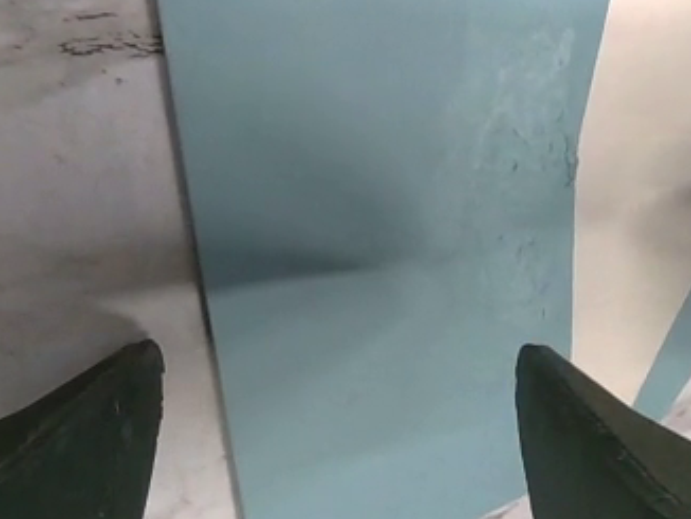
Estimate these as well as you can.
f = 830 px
| depth to the flat teal paper envelope at x=367, y=58 | 143 mm. |
| the surface at x=261, y=464 camera range | 182 mm. |
| the surface at x=104, y=431 z distance from camera | 119 mm. |
| sensor-to-surface at x=384, y=350 distance | 179 mm. |
| relative depth the surface at x=514, y=490 wrt the surface at x=268, y=320 | 77 mm. |
